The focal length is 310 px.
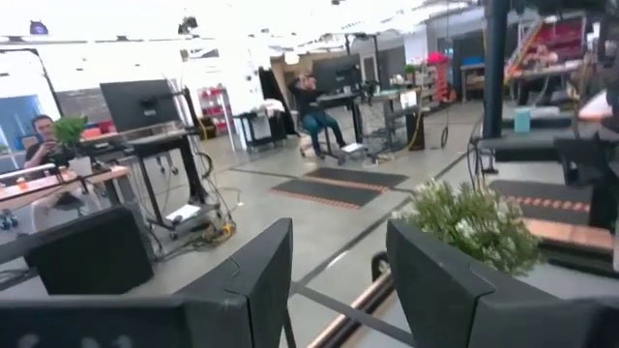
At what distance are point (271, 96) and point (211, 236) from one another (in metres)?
3.533

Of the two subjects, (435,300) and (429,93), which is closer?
(435,300)

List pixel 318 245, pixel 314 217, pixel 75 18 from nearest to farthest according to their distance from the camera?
pixel 318 245 → pixel 314 217 → pixel 75 18

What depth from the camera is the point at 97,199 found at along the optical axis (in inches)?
107.31

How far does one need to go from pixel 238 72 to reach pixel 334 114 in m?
2.058

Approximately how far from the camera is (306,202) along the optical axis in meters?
3.223

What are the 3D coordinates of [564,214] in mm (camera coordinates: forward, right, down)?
(649, 528, 78)

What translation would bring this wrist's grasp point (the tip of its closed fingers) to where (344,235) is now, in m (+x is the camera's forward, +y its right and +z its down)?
(2.337, 0.243, 0.437)

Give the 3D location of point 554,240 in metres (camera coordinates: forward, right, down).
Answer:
(0.575, 0.450, 0.118)

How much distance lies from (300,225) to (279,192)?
37.96 inches

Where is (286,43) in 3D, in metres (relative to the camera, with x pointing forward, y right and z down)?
(5.464, -0.446, -2.341)

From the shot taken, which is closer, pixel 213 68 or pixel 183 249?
pixel 183 249

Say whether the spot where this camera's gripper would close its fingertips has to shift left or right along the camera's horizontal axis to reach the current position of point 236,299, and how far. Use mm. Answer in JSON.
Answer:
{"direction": "left", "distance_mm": 24}

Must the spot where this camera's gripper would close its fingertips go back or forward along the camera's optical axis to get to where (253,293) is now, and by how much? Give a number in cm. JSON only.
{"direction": "back", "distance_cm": 4.9}

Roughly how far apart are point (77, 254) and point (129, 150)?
1043mm

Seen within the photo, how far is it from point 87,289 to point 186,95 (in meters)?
1.856

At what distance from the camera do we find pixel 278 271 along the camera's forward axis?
0.079 metres

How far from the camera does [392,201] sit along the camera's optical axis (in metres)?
2.858

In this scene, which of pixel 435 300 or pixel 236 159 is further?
pixel 236 159

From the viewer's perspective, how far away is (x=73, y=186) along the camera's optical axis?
2262 millimetres

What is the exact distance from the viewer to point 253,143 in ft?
18.985

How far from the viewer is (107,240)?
2129 mm

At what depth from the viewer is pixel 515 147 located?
784 mm

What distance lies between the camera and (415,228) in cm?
9.6

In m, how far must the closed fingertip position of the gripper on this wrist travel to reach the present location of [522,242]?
0.340

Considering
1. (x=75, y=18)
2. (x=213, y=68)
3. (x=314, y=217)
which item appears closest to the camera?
(x=314, y=217)

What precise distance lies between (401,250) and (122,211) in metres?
2.531
